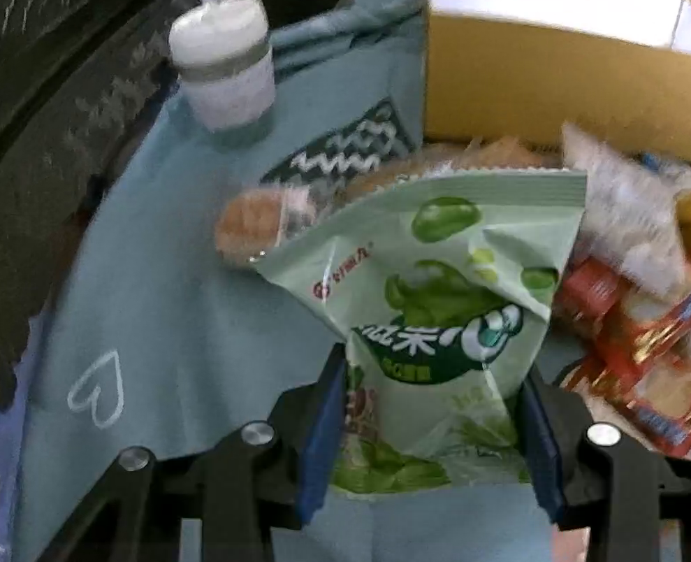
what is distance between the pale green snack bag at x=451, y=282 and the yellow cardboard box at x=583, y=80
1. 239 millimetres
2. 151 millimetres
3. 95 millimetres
1.
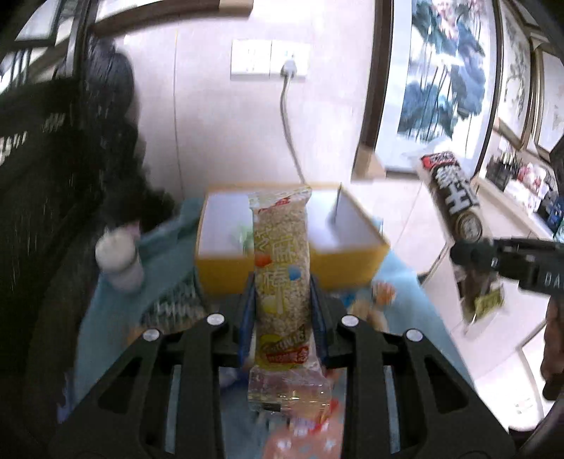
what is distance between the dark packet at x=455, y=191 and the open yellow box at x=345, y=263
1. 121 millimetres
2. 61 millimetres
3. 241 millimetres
3.
